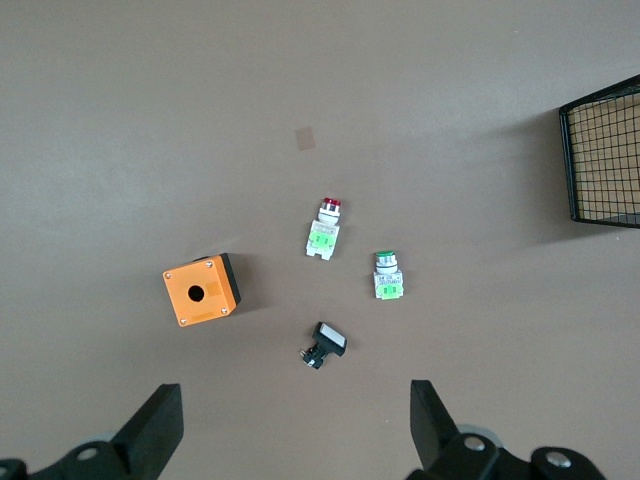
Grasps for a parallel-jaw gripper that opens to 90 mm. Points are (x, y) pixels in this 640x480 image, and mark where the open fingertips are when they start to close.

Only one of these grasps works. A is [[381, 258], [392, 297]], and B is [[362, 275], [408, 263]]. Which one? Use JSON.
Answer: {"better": "B", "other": "finger_hits_object"}

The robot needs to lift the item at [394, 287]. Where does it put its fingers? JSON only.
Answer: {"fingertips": [[366, 273], [407, 272]]}

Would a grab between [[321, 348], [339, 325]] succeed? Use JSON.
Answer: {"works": true}

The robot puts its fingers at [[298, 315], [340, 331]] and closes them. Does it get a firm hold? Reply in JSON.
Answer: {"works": false, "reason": "slips"}

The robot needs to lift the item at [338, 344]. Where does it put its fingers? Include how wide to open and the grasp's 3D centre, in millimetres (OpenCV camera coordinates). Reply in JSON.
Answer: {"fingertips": [[322, 352], [338, 321]], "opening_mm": 52, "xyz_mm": [10, 133, 560]}

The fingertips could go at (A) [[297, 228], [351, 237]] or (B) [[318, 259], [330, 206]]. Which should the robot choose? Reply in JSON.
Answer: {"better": "A", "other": "finger_hits_object"}

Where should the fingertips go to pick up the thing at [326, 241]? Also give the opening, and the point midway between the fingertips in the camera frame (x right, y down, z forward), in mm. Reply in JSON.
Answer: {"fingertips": [[306, 222], [345, 232]], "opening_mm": 57, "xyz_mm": [4, -24, 540]}

